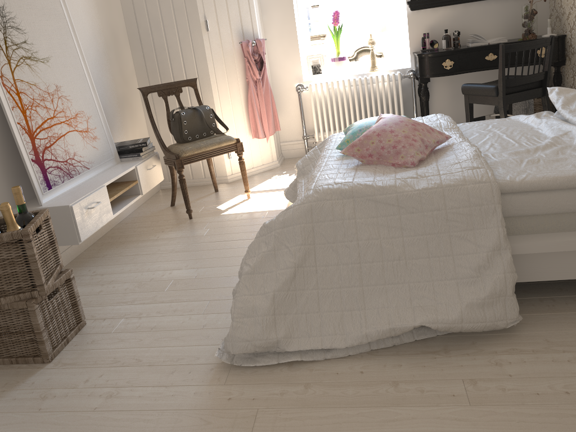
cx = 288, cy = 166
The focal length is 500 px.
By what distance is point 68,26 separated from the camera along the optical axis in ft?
10.0

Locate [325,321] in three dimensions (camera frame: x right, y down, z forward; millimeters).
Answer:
(132, 547, 1747)

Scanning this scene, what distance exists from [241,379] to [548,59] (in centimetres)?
296

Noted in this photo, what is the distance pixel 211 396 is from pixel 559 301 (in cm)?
130

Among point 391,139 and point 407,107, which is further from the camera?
point 407,107

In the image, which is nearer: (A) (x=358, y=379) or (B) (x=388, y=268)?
(A) (x=358, y=379)

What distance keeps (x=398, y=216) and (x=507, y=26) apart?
3.03 metres

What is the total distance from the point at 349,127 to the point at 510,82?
1415mm

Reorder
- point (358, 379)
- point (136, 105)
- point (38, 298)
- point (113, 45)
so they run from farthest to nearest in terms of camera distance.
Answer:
point (136, 105) → point (113, 45) → point (38, 298) → point (358, 379)

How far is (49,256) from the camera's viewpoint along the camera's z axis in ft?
6.65

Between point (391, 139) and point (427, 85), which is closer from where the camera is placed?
point (391, 139)

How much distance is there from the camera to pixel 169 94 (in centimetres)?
367

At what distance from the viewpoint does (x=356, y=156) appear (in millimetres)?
2168

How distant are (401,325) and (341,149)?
3.13 ft

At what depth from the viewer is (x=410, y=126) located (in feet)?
7.05

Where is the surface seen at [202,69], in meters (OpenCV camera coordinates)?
(-0.68, -0.76, 3.92)

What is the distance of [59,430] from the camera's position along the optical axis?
155cm

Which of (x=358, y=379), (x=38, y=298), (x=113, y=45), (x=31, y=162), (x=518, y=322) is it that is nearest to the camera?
(x=358, y=379)

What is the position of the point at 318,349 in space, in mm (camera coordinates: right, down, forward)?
(106, 638, 1724)

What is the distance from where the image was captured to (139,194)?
3179 millimetres

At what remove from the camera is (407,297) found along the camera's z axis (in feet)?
5.70

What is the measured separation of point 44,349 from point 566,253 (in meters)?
1.97

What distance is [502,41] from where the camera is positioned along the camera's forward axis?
154 inches
